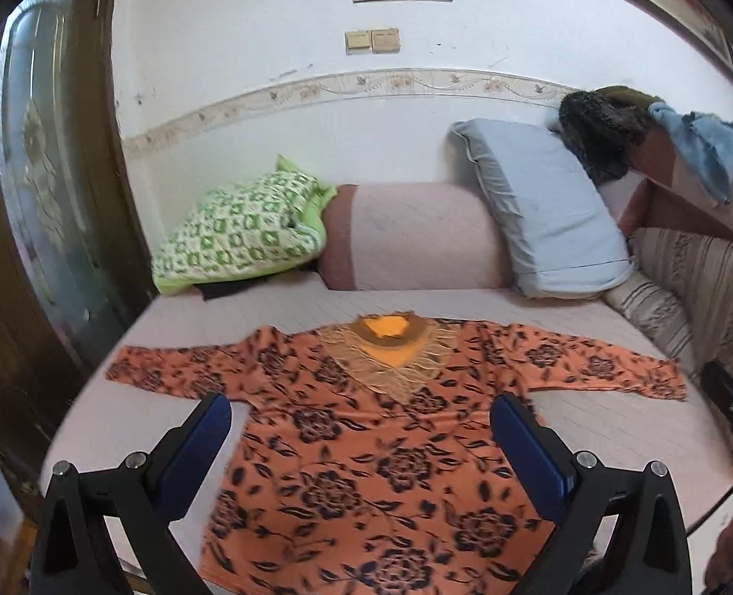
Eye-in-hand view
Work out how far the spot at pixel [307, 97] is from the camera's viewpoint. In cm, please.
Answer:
It's roughly 82.6 cm from the lens.
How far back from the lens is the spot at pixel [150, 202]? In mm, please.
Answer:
It's roughly 1026 mm from the lens.
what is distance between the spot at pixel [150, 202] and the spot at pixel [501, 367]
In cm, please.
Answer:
I'd say 138.2 cm.
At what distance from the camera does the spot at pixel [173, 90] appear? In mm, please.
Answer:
I'd estimate 799 mm.
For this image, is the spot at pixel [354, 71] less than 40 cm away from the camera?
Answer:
No.
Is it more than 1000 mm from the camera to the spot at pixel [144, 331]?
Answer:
No.
